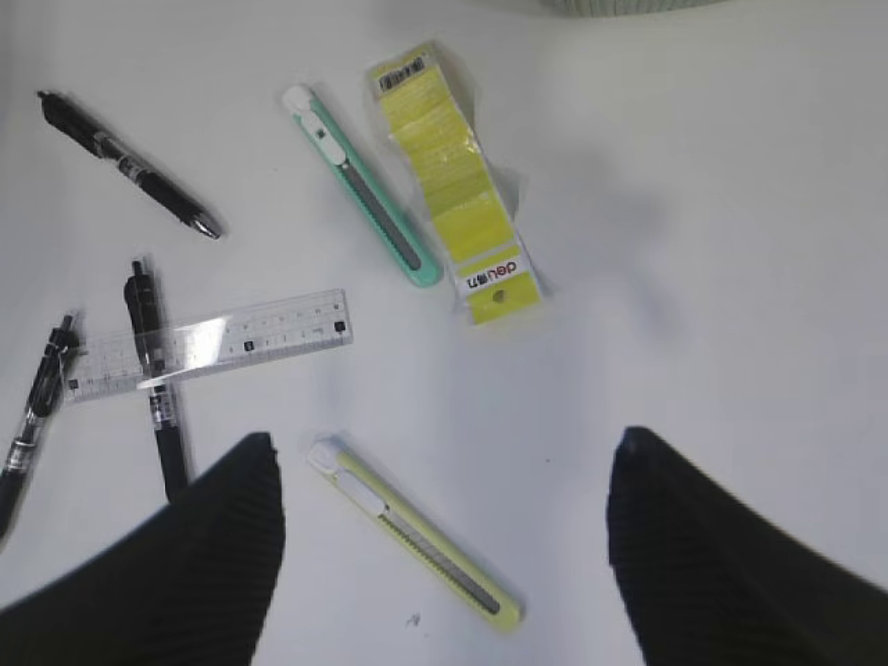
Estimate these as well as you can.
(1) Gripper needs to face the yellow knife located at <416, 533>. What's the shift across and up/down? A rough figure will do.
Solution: left 9 mm / down 164 mm
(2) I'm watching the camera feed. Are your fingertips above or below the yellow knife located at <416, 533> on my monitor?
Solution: above
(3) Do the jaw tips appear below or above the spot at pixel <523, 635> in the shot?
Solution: above
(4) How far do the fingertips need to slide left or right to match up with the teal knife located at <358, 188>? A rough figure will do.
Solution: left 37 mm
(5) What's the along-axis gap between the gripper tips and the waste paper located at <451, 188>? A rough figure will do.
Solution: 233 mm
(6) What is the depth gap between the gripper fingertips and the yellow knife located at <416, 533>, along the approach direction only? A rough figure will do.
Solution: 157 mm
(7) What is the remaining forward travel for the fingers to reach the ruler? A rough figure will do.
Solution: 231 mm
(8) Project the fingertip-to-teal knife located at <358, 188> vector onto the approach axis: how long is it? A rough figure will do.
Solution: 245 mm
